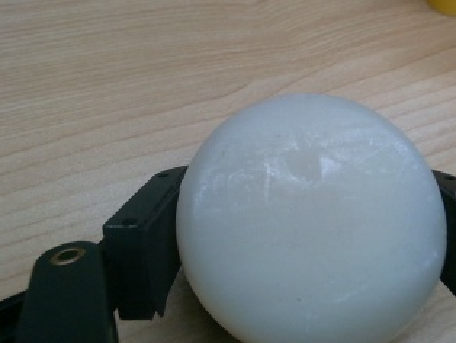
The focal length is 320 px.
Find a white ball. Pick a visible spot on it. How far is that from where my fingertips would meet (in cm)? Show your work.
Where the fingertips would meet: pixel (297, 189), depth ≈ 11.4 cm
White ball: pixel (311, 215), depth ≈ 6.5 cm
Ahead = object depth − fingertip depth = 6.5 − 11.4 = -4.9 cm
Right of the fingertips ≈ -0.1 cm
Down from the fingertips ≈ 0.2 cm
Straight-line distance = √(ahead² + right² + down²) = √((-4.9)² + (-0.1)² + 0.2²) = 4.9 cm
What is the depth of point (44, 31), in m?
0.14
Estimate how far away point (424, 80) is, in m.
0.14
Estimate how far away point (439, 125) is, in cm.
13.3
